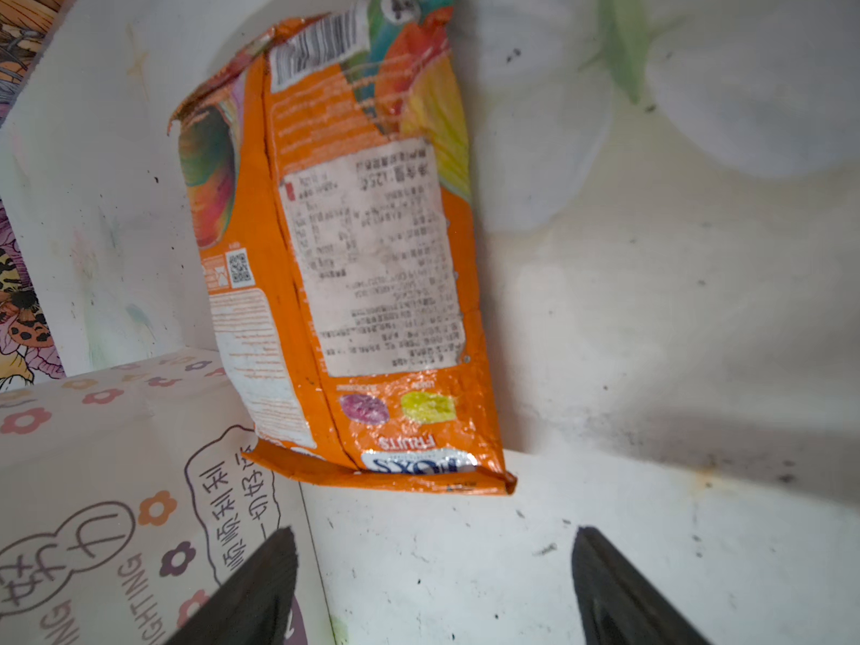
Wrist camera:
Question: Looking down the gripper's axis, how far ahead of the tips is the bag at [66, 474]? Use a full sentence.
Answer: The axial distance from the jaws to the bag at [66, 474] is 4.1 centimeters.

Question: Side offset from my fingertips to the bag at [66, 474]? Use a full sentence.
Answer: To be in line with the bag at [66, 474], the fingertips should slide 13.7 centimeters left.

